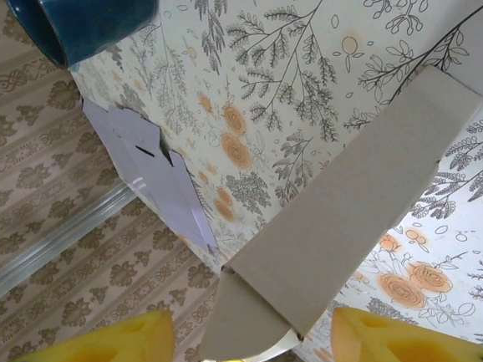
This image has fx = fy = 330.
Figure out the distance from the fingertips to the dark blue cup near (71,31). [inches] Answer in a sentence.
The straight-line distance between the gripper tips and the dark blue cup near (71,31) is 8.9 in.
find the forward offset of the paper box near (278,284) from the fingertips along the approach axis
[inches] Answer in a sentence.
Only counting the approach direction, the paper box near (278,284) is forward of the fingertip plane by 0.3 in.
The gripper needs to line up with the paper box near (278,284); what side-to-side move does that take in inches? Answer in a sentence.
The left/right gap between the gripper fingers and the paper box near (278,284) measures 0.3 in to the right.
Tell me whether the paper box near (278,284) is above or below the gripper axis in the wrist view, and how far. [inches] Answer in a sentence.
For the arm to point straight at the paper box near (278,284), its up/down shift in the gripper's own frame is 0.3 in up.
